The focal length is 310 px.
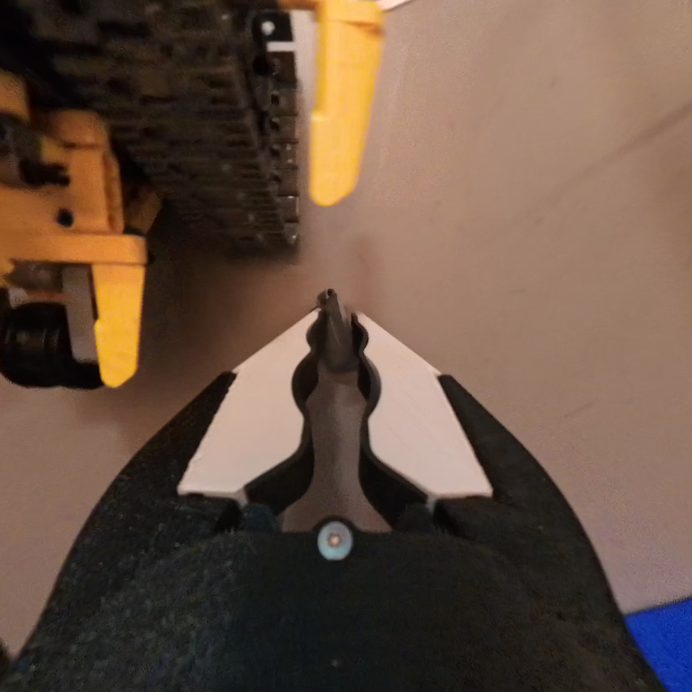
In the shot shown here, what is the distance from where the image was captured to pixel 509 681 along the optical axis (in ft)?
0.13

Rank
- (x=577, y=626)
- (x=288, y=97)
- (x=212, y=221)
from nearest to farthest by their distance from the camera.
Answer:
1. (x=577, y=626)
2. (x=212, y=221)
3. (x=288, y=97)

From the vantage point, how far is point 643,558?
0.19 m

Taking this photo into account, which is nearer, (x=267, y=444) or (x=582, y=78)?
(x=267, y=444)

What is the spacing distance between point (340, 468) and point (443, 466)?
121mm

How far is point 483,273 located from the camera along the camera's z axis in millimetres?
163

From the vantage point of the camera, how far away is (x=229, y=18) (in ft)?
0.20

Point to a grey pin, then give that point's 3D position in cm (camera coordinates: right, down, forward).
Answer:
(332,334), at (-0.7, -0.6, 16.2)

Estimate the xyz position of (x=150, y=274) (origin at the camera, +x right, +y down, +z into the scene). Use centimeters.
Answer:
(-10.4, -3.8, 16.2)

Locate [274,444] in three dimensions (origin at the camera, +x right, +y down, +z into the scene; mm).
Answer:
(-17, 23, 73)

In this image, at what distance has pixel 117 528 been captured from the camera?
57mm

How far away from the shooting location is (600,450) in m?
0.18

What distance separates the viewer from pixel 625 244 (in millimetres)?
161

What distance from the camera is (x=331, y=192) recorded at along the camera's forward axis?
76mm

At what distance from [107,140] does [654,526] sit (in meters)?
0.31

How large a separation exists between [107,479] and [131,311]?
14.2cm

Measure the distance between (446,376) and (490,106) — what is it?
0.14 meters

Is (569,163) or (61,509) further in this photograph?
(61,509)
